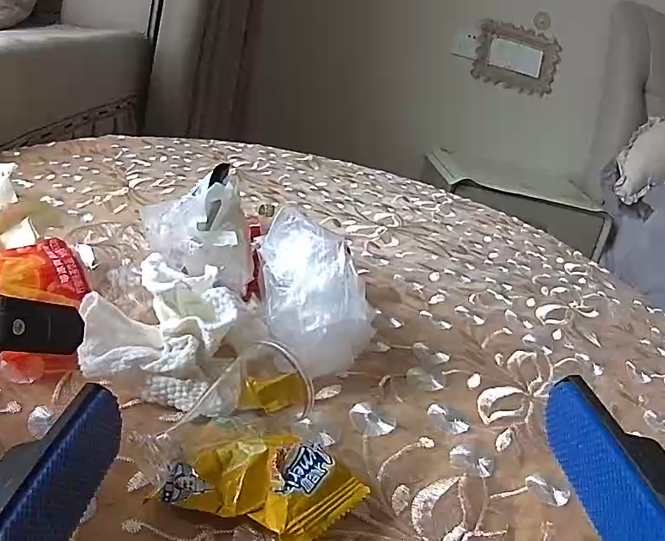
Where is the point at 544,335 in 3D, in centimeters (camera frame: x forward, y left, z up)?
(38.1, -16.2, -5.1)

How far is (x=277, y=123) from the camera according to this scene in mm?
1528

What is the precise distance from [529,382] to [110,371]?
24.9 centimetres

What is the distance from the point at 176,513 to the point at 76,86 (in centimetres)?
77.8

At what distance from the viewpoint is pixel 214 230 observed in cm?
28.8

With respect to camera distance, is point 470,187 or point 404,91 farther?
point 404,91

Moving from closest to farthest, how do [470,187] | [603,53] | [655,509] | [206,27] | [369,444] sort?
[655,509], [369,444], [206,27], [470,187], [603,53]

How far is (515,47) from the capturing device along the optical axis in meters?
1.43

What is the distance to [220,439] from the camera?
0.716ft

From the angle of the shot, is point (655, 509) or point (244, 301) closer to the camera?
point (655, 509)

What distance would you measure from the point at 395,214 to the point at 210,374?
0.36 m

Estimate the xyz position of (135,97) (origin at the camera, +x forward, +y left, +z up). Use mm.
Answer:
(1015, 415, 359)

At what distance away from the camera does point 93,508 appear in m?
0.18

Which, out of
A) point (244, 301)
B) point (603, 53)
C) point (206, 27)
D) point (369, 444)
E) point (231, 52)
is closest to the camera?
point (369, 444)

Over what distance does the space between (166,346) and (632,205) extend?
1328 millimetres

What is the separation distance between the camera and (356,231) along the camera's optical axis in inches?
19.85

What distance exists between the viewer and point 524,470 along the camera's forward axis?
0.24m

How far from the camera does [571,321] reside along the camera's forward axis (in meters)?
0.41

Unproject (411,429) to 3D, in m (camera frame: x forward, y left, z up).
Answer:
(0.263, -0.041, -0.082)

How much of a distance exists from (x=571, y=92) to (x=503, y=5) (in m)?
0.35

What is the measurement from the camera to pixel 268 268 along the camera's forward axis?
281mm

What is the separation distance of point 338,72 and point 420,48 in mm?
252

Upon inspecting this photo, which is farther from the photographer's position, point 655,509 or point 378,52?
point 378,52
